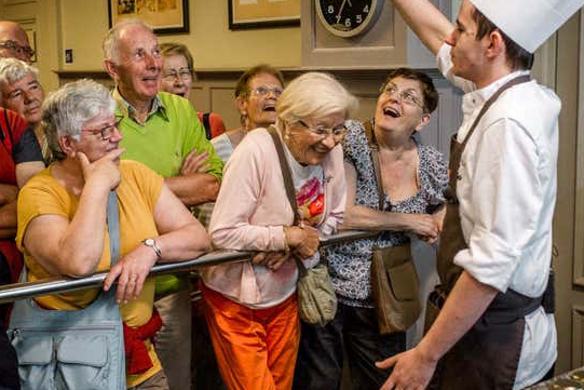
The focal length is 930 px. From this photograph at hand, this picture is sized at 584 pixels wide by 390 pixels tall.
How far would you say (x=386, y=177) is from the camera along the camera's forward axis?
3173mm

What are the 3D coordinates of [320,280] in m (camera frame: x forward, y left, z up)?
(2.84, -0.09, -0.26)

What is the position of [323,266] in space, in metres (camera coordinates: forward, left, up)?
(2.89, -0.10, -0.22)

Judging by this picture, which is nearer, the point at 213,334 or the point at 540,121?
the point at 540,121

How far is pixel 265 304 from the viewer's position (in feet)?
8.98

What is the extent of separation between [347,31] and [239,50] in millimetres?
1828

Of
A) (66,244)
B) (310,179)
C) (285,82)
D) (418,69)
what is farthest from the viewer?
(285,82)

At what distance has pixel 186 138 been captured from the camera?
10.7 ft

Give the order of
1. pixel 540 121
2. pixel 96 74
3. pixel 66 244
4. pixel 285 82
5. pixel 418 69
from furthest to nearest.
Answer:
pixel 96 74, pixel 285 82, pixel 418 69, pixel 66 244, pixel 540 121

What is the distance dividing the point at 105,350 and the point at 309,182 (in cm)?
82

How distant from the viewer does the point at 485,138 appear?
1.88 meters

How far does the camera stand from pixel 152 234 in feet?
8.08

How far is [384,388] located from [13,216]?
1407mm

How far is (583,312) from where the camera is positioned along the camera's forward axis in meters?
3.59

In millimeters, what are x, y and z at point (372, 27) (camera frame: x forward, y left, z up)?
(3626, -315, 652)

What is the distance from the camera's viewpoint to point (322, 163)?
9.28 ft

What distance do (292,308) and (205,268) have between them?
307mm

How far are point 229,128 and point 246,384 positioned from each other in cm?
291

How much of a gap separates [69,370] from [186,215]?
530mm

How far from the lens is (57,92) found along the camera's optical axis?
2454mm

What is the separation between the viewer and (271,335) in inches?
110

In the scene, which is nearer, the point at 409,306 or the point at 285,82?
the point at 409,306
